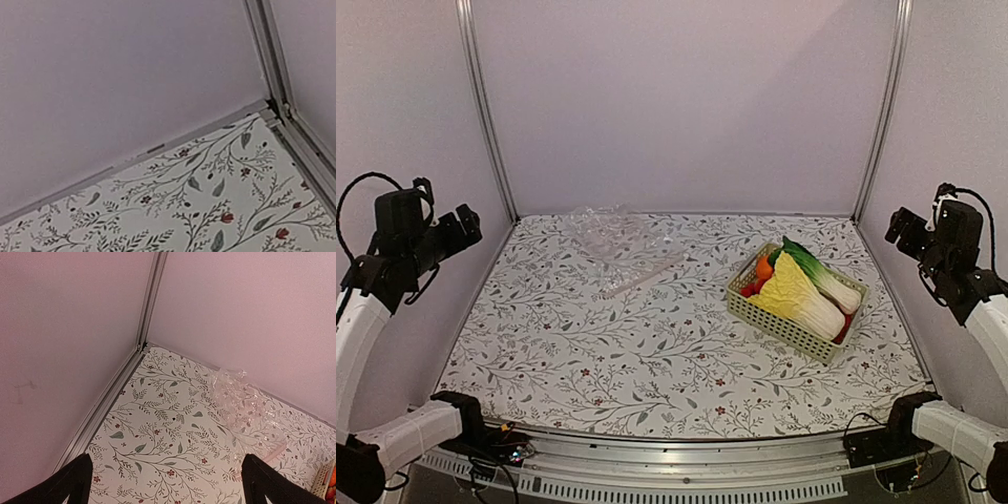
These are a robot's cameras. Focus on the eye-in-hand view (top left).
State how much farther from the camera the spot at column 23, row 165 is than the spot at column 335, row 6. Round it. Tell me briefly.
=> Approximately 29 cm.
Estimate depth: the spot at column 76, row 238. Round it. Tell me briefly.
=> About 55 cm from the camera.
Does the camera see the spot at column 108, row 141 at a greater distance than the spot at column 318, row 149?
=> Yes.
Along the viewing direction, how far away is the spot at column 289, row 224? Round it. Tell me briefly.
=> Maybe 44 cm.
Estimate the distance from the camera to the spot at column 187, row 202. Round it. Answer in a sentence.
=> I'd estimate 52 cm.
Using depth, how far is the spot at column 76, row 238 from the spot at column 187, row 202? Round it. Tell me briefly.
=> Straight line: 17 cm.
